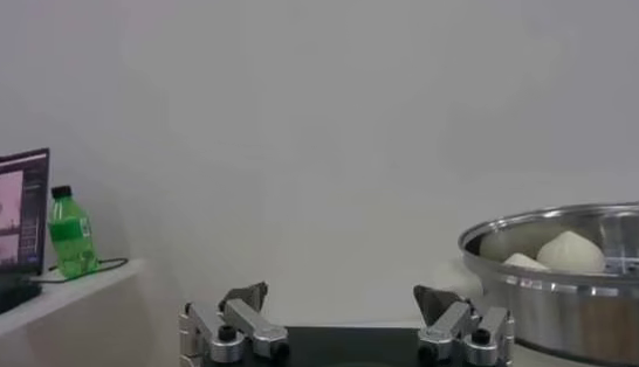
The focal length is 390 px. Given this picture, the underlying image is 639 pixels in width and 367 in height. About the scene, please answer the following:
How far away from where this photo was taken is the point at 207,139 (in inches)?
32.67

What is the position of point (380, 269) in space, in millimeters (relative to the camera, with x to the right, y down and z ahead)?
(125, 174, 772)

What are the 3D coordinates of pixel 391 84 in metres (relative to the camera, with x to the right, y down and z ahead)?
(0.135, -0.185, 0.724)

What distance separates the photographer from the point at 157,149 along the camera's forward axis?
33.93 inches

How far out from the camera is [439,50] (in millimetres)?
696

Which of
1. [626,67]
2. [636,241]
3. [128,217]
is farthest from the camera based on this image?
[128,217]

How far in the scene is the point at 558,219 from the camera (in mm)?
497

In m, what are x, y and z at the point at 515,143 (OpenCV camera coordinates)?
(0.352, -0.072, 0.683)

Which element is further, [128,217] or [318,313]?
[128,217]

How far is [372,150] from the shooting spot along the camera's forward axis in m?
0.748

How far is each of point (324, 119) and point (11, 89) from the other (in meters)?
0.773

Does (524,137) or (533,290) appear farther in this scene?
(524,137)

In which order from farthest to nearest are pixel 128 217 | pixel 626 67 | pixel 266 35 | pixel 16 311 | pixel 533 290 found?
pixel 128 217
pixel 266 35
pixel 626 67
pixel 16 311
pixel 533 290

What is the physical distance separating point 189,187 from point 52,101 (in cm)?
39.7

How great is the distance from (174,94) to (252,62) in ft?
0.617

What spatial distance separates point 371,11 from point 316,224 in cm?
42.3

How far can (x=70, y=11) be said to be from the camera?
2.855 feet

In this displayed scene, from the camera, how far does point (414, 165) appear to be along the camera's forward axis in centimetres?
73.2

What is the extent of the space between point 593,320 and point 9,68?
120.5cm

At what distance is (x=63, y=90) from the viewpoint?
2.956ft

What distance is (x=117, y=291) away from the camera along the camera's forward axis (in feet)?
3.092

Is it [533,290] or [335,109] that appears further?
[335,109]

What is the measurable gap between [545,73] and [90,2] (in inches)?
36.72
